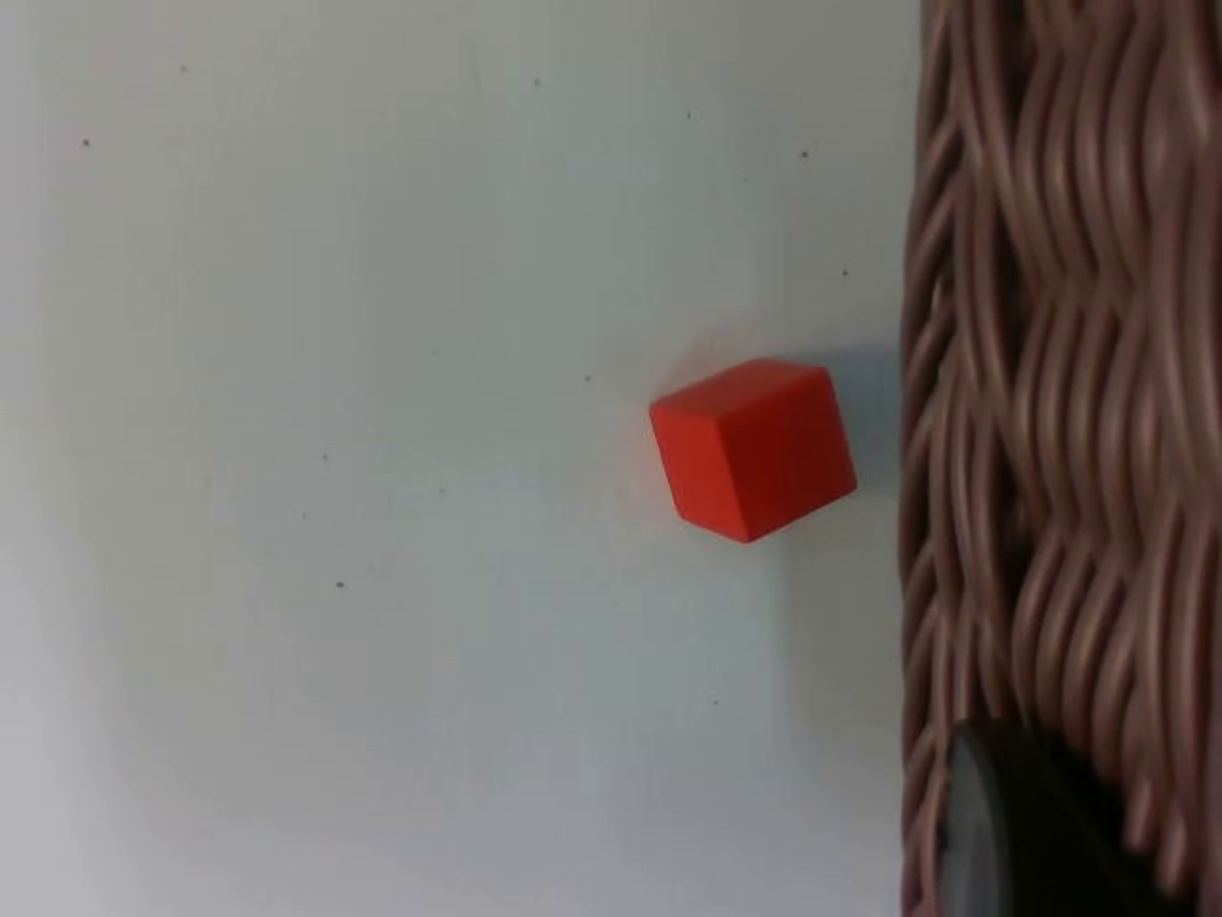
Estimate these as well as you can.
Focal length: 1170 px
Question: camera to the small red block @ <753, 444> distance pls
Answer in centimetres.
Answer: The small red block @ <753, 444> has a depth from the camera of 23.7 centimetres.

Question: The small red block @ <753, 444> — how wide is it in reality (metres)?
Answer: Measured across, the small red block @ <753, 444> comes to 0.039 metres.

